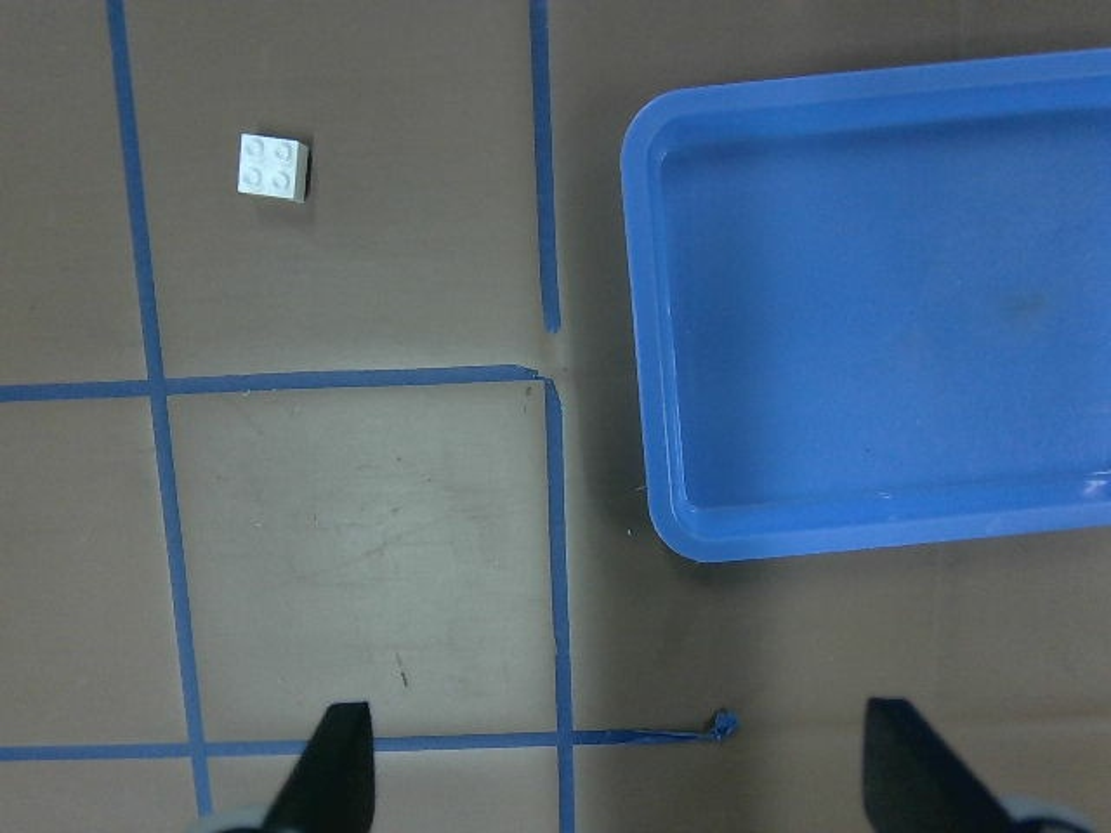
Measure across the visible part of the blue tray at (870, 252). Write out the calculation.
Real size ≈ 26.3 cm
Opposite edges: (862, 74), (902, 542)
Size in the image = √((902 - 862)² + (542 - 74)²) = 470 px
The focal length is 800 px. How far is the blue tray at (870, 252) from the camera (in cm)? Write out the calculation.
Distance from the camera = focal length × real size / size in the image = 800 × 26.3 / 470 = 44.8 cm
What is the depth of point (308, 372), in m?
0.493
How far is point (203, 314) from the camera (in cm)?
48.9
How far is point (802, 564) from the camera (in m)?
0.507
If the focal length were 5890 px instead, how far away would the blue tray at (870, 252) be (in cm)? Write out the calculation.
Distance from the camera = focal length × real size / size in the image = 5890 × 26.3 / 470 = 329.6 cm
